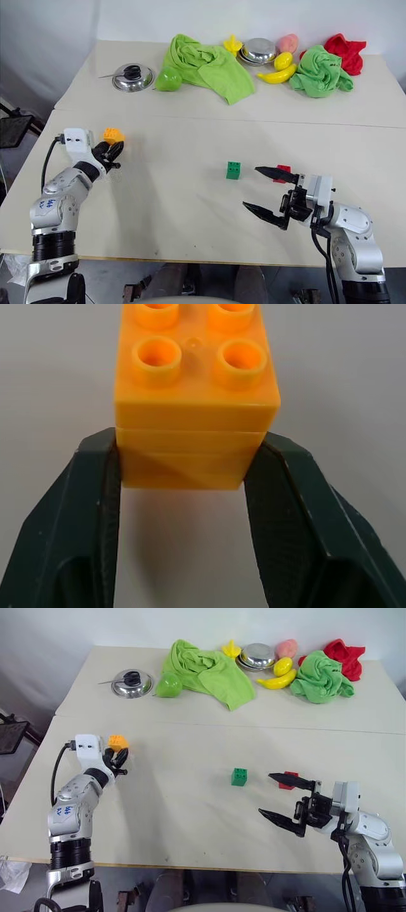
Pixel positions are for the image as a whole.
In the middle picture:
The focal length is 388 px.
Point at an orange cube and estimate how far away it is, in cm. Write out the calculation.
Location: (195, 390)
Edges: (115, 387), (277, 387)
Size in the image = 277 - 115 = 162 px
True size ~ 3.2 cm
Depth = focal length * true size / size in the image = 388 * 3.2 / 162 = 7.7 cm
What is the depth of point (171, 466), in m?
0.092
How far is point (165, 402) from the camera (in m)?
0.075
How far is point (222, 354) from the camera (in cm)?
7.6
